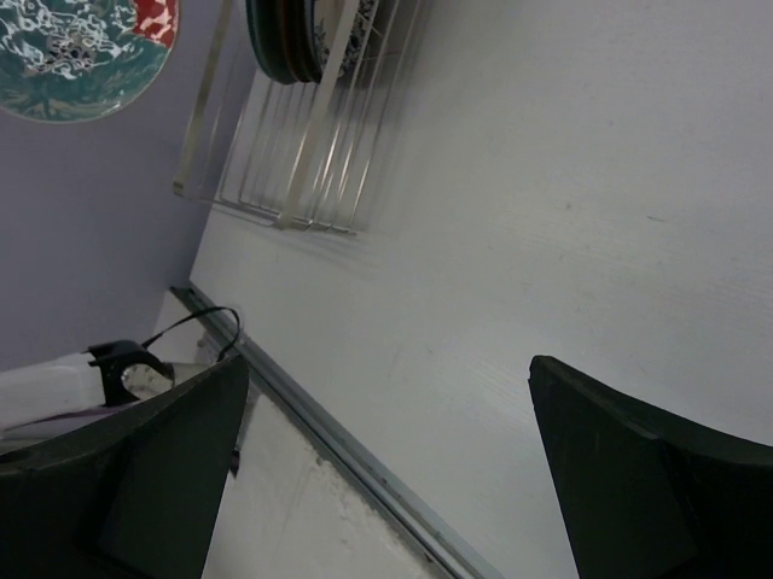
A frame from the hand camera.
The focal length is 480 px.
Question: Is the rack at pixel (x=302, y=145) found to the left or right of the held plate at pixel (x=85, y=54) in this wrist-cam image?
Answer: right

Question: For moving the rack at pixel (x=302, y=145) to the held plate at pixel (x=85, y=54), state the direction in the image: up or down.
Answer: up

